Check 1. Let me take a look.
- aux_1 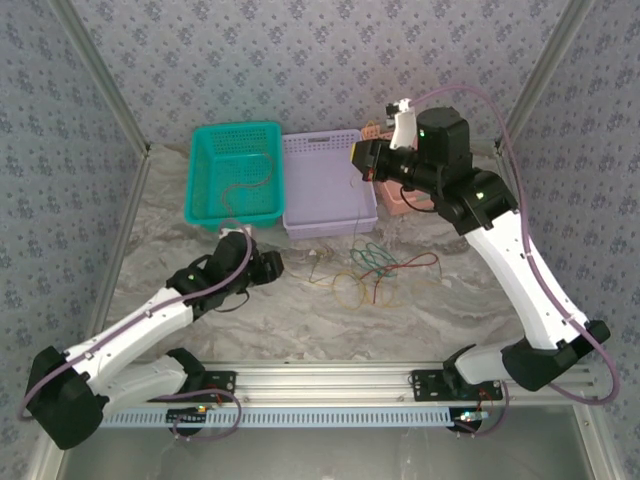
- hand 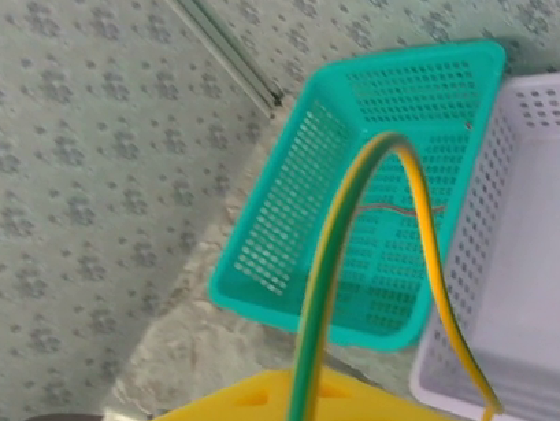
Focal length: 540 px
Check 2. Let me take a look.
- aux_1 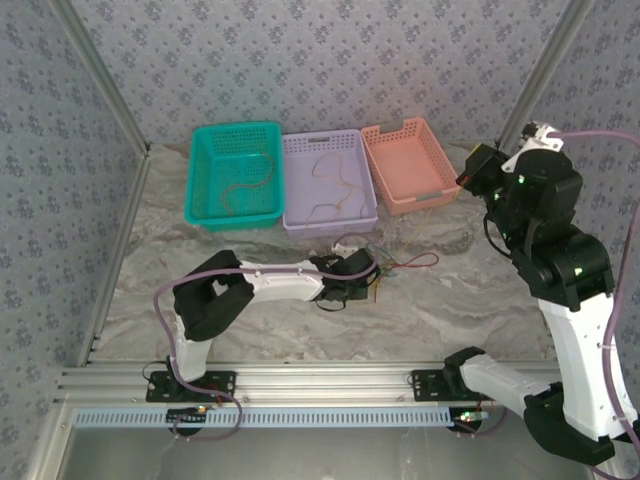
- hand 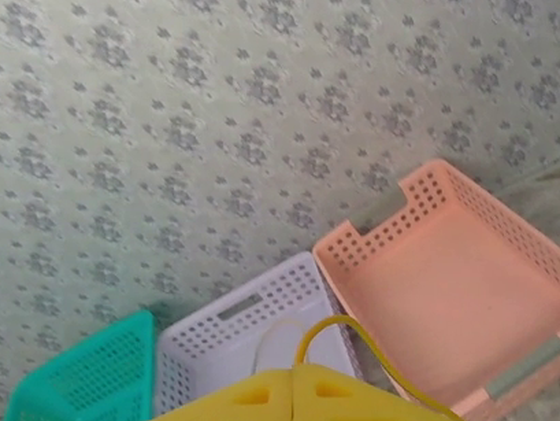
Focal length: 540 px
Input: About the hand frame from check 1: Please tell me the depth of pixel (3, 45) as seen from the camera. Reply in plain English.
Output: The camera sees pixel (3, 45) at a depth of 657 millimetres.
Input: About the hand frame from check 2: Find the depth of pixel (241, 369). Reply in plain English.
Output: The z-distance from the camera to pixel (241, 369) is 739 millimetres.
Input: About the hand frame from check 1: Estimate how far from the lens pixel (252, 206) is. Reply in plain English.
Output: Measured from the camera, pixel (252, 206) is 638 millimetres away.
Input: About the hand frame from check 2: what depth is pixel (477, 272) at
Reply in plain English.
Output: From the lens, pixel (477, 272) is about 648 millimetres away.
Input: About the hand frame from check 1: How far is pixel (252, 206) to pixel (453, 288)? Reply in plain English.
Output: Pixel (453, 288) lies at a distance from pixel (252, 206) of about 256 millimetres.
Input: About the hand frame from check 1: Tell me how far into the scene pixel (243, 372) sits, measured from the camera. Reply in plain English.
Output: The depth at pixel (243, 372) is 648 millimetres.
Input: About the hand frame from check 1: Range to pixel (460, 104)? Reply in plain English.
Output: The camera is separated from pixel (460, 104) by 635 millimetres.
